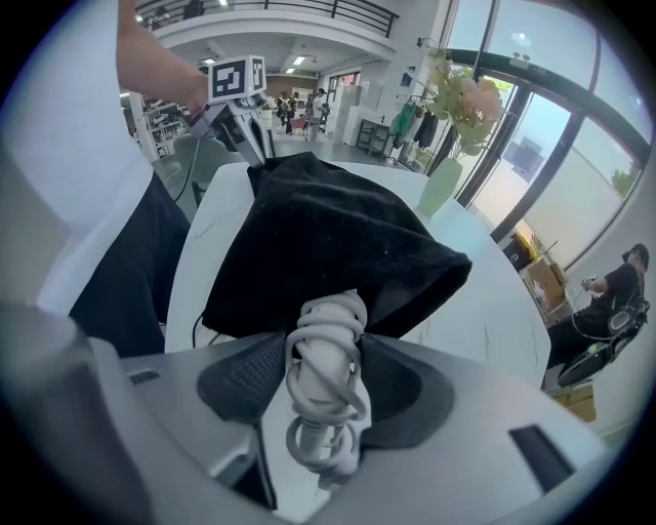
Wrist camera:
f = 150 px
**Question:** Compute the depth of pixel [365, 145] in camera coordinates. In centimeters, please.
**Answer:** 327.9 cm

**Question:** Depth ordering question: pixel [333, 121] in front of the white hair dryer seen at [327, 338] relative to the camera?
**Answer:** No

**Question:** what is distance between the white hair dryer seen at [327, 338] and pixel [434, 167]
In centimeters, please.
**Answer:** 345.7 cm

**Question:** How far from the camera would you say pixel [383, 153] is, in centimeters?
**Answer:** 300.0 cm

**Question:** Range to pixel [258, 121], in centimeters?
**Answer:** 22.2 cm

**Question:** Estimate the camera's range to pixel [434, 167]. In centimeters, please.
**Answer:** 229.4 cm

